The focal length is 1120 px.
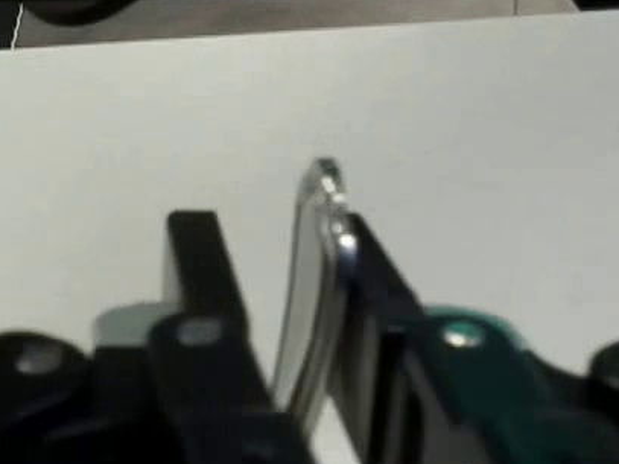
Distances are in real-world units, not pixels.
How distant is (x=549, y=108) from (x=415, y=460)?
5.39 inches

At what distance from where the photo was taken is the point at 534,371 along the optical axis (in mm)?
132

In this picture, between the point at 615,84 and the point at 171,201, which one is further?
the point at 171,201

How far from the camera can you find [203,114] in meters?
0.30

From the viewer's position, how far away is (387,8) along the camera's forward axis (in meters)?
0.35

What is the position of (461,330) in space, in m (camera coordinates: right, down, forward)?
(0.017, 0.011, 0.137)

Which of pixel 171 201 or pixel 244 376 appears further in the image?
pixel 171 201

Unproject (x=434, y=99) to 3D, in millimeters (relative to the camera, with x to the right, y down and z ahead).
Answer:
(28, -31, 269)

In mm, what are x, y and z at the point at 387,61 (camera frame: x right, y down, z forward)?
(18, -41, 277)

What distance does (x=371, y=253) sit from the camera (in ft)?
0.52

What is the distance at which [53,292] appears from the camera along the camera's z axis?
0.31 meters

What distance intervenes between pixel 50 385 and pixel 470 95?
0.557ft

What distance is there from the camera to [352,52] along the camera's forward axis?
0.28m

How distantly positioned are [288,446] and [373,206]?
169mm

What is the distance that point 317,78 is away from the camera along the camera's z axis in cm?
28.5

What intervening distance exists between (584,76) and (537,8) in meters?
0.08

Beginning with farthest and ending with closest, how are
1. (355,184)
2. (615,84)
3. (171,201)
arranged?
(171,201) → (355,184) → (615,84)

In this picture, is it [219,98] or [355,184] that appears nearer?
[355,184]

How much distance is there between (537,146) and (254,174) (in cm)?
6.9

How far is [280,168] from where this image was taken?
0.28 meters

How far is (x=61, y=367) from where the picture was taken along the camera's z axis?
0.385 feet

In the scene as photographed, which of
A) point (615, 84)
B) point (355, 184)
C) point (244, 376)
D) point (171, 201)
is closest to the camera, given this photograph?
point (244, 376)

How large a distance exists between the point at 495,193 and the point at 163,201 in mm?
88
